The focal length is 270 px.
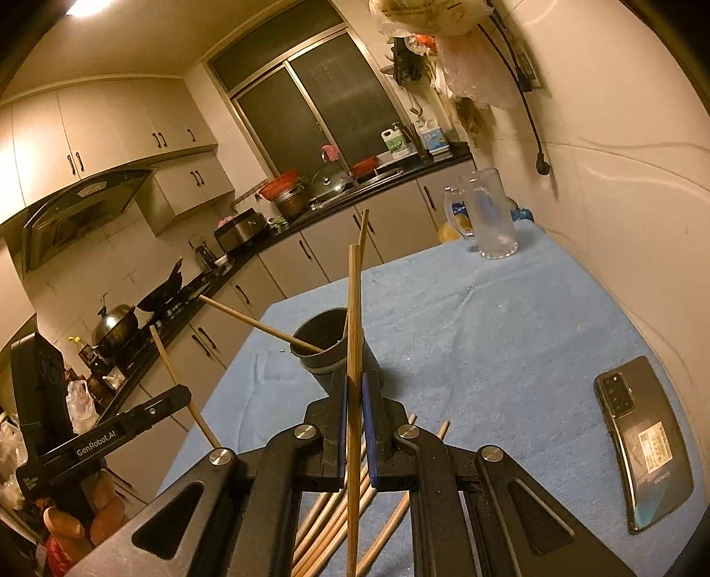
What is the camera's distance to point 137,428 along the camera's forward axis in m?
0.13

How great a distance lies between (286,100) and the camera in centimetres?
160.9

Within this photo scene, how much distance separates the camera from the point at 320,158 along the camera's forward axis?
1857 mm

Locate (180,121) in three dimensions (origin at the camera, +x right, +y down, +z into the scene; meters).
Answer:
(-1.258, -1.381, 1.383)

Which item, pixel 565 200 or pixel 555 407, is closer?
pixel 555 407

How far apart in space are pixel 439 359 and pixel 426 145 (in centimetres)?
167.2

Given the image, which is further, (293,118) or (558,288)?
(293,118)

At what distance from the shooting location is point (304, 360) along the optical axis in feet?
0.93

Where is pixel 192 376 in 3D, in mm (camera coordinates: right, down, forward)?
(-689, 305, 1025)

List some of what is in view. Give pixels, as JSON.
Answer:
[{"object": "phone", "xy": [644, 444]}, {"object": "clear glass jug", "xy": [488, 218]}]

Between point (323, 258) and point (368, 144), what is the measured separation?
0.96 m

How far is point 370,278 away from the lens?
59.9 centimetres

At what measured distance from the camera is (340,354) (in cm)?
27.5

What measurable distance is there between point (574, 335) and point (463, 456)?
0.27 m

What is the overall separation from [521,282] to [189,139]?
216.9cm

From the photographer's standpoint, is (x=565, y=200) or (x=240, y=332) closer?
(x=565, y=200)

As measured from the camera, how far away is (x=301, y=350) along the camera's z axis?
0.30 meters

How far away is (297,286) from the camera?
5.847 ft
